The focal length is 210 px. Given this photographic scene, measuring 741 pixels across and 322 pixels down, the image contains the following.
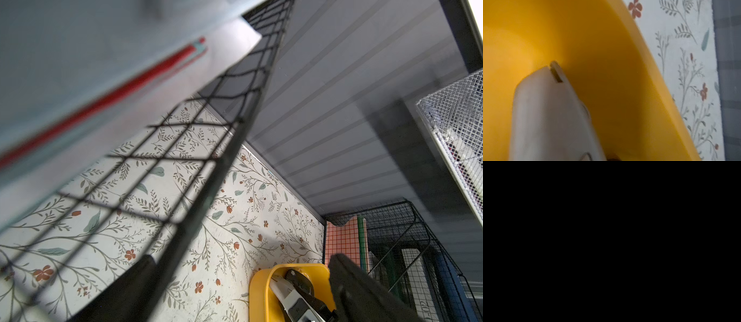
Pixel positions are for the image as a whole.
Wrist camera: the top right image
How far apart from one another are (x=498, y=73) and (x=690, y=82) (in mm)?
217

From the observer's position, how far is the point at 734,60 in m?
0.32

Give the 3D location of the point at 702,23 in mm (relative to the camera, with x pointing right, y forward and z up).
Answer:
(101, 271, 63)

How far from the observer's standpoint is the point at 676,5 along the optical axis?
232 mm

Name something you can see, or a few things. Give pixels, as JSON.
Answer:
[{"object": "grey mouse", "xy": [553, 141]}]

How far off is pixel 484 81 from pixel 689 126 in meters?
0.23

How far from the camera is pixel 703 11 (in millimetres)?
271

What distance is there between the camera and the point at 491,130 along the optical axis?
9.4cm

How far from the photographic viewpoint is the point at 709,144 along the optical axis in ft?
0.96

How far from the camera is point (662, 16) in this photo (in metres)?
0.21

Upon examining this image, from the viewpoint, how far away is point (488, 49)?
90 millimetres

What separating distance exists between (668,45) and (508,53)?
0.17m

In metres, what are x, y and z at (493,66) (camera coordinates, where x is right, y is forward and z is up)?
(-0.058, 0.092, 0.007)

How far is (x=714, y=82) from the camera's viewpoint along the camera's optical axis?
0.980 ft
